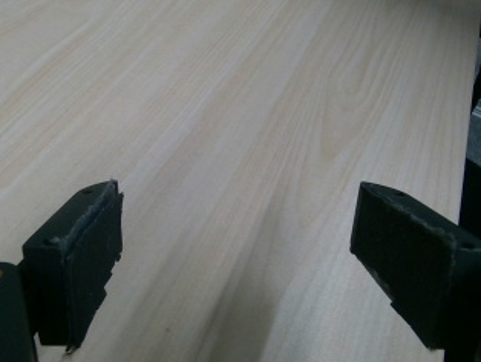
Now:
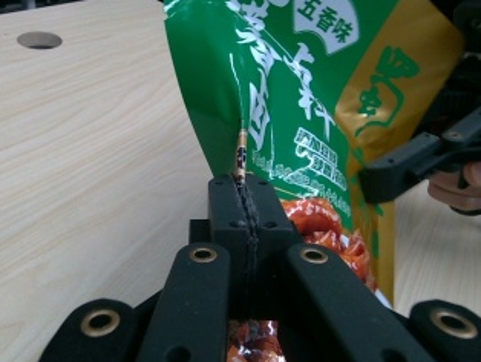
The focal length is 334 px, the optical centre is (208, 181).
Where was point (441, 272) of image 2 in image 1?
[425, 46]
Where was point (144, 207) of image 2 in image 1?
[58, 15]
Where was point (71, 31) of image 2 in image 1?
out of view
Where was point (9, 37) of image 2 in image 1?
out of view
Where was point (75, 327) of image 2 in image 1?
on the gripper
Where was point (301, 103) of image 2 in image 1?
out of view
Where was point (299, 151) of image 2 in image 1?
out of view
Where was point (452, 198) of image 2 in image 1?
out of view
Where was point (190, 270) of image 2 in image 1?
on the gripper
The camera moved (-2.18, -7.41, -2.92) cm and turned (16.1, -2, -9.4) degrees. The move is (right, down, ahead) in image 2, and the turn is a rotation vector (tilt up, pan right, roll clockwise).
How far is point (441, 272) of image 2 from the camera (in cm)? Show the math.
In image 1: (425, 46)
Lens distortion: small
Corrected for the turn = (425, 46) rotated by (-16.1, 2, 9.4) degrees = (440, 180)
Parallax in y = 180 - 272 = -92 px
Pixels from centre = 180 - 181 = -1 px
Depth = (focal length * move down - pixels from centre * move ahead) / parallax = (334 * (-7.41) - (-1) * (-2.92)) / (-92) = (-2474.94 - 2.92) / (-92) = -2477.86 / (-92) = 26.9 cm
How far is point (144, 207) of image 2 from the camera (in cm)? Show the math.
In image 1: (58, 15)
Lens distortion: small
Corrected for the turn = (58, 15) rotated by (-16.1, 2, 9.4) degrees = (104, 103)
Parallax in y = 103 - 207 = -104 px
Pixels from centre = 103 - 181 = -78 px
Depth = (focal length * move down - pixels from centre * move ahead) / parallax = (334 * (-7.41) - (-78) * (-2.92)) / (-104) = (-2474.94 - 227.76) / (-104) = -2702.7 / (-104) = 26.0 cm
